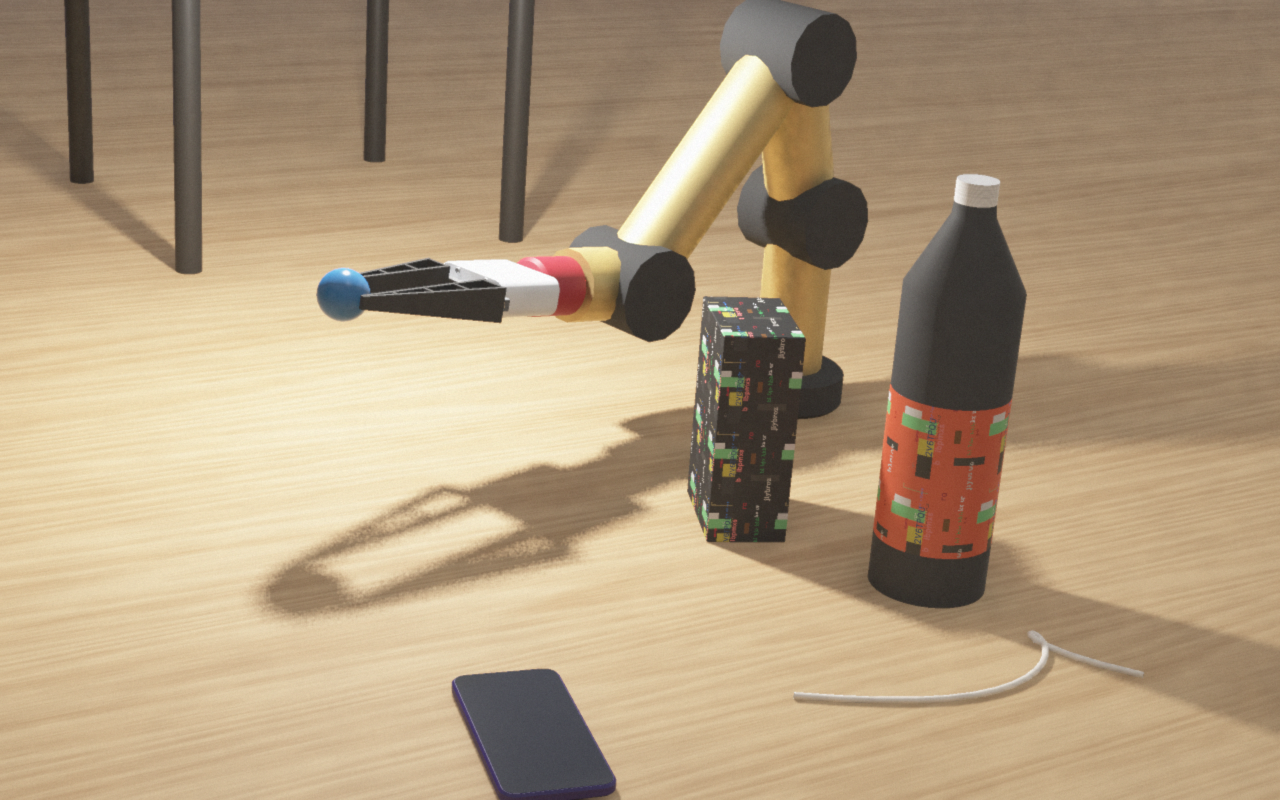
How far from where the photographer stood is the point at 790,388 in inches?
59.55

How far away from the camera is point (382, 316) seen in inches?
78.96

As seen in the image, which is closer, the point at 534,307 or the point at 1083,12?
the point at 534,307

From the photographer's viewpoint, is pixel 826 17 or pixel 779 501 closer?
pixel 779 501

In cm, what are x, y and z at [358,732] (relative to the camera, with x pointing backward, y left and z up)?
(-124.7, 17.5, -20.7)

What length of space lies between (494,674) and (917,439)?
13.80 inches

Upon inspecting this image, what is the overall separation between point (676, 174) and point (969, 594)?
17.63 inches

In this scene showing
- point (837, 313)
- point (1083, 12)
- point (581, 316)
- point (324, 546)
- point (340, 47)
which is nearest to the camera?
point (324, 546)

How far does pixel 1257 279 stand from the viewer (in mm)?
2351

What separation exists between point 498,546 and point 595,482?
0.502 feet

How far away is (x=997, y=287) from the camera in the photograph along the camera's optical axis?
139.3cm

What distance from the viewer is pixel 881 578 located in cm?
148.3

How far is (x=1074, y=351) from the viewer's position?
2052mm

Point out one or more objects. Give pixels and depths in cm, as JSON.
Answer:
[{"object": "box", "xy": [745, 418], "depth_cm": 151.6}]

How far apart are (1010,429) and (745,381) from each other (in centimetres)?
41.4

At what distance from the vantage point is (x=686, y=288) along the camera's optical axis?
1.695 m

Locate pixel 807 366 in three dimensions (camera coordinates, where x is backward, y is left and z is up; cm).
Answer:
(-181.9, -15.2, 3.0)

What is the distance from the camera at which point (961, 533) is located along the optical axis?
1449 millimetres
